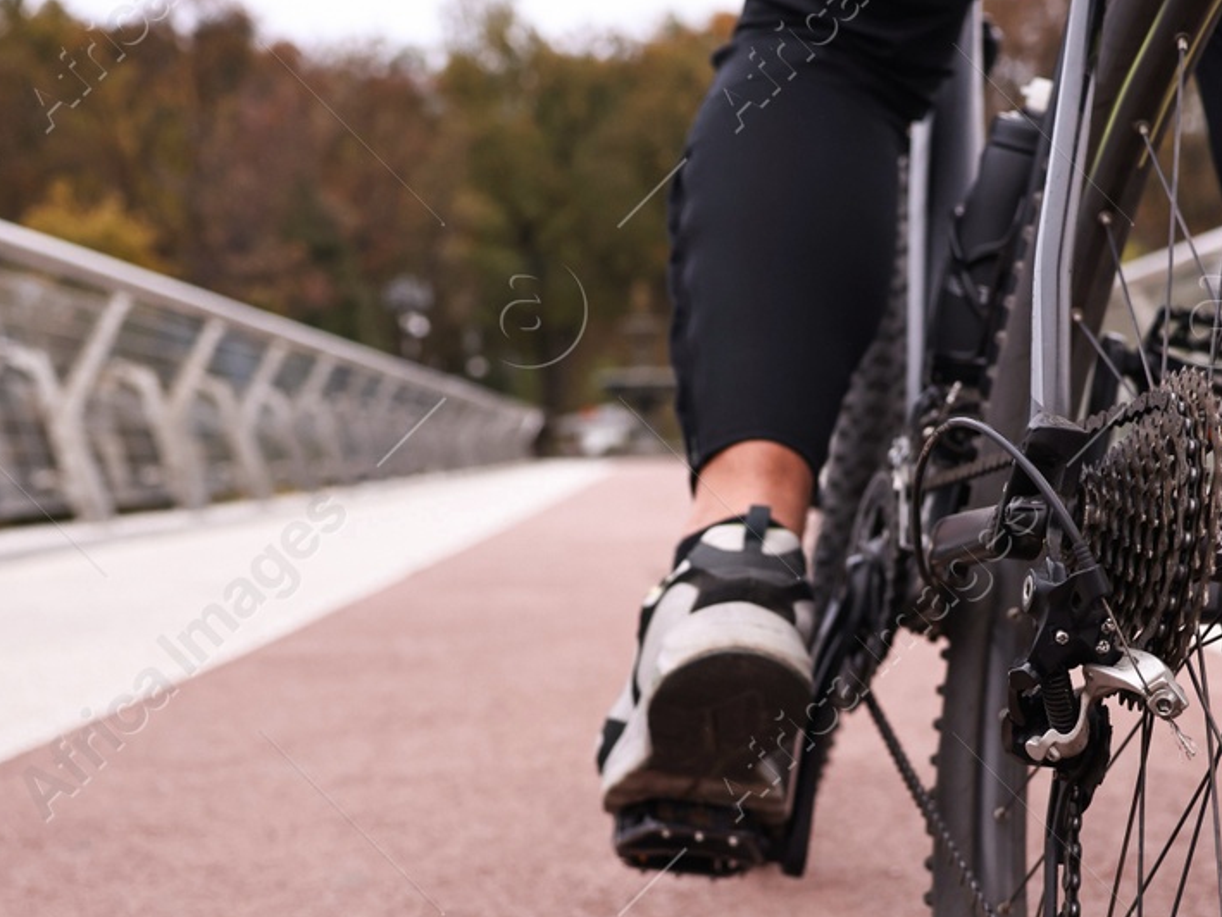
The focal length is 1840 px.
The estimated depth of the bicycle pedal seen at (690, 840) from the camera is 118 cm.
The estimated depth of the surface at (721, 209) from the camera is 122 cm.
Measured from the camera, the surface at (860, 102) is 125 cm away.
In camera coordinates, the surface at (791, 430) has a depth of 122 cm.
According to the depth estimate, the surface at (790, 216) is 122 cm from the camera.
